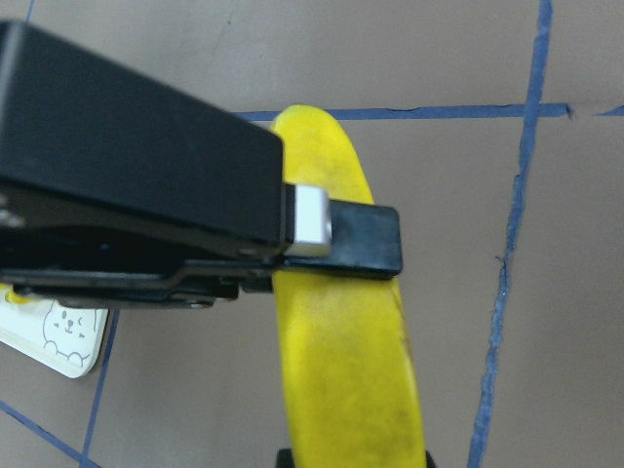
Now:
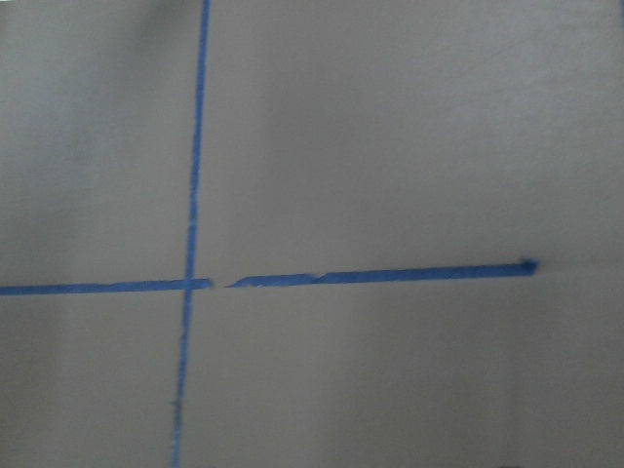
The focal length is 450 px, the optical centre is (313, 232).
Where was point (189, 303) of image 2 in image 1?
[531, 135]
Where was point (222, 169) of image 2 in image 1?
out of view
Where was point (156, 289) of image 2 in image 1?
[479, 115]
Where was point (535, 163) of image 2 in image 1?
out of view
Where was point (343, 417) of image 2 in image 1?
out of view
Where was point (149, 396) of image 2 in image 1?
[459, 246]
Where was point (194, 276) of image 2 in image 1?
[542, 100]
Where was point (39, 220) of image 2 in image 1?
[316, 36]
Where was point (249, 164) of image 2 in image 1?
out of view
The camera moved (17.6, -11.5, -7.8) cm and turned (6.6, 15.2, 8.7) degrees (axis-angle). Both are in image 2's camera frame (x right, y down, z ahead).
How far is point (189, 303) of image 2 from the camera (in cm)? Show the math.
In image 1: (531, 135)
Lens distortion: small
With the camera's turn undone = (531, 135) rotated by (-6.6, -15.2, -8.7) degrees = (384, 174)
Shift in x = 384 - 189 = 195 px
Pixels from centre = 384 - 313 = 71 px
Depth = (focal length * move right - pixels from centre * move ahead) / shift = (450 * 17.6 - 71 * (-7.8)) / 195 = (7920 - (-553.8)) / 195 = 8473.8 / 195 = 43.5 cm
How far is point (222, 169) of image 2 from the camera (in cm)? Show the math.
In image 1: out of view, so can't triangulate
Depth ~ 45.5 cm
